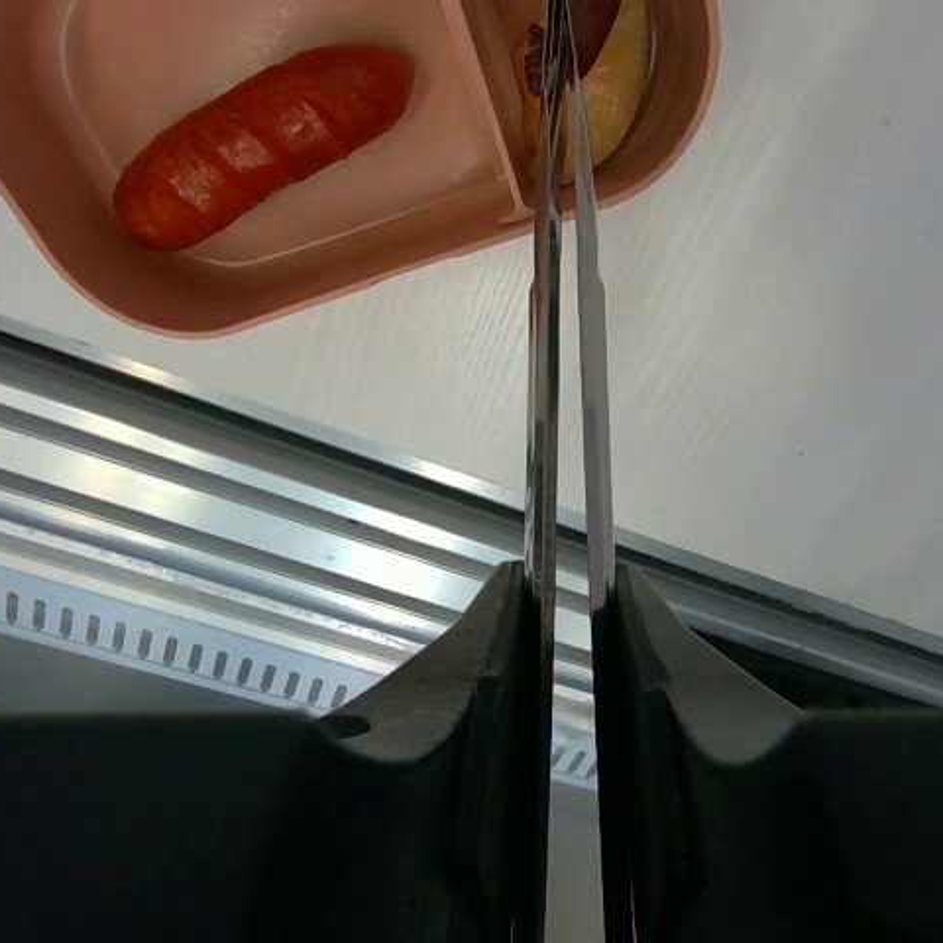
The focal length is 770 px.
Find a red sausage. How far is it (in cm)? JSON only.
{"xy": [293, 118], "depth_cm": 20.0}
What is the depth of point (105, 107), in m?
0.22
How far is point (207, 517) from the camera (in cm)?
30.6
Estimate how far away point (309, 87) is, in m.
0.20
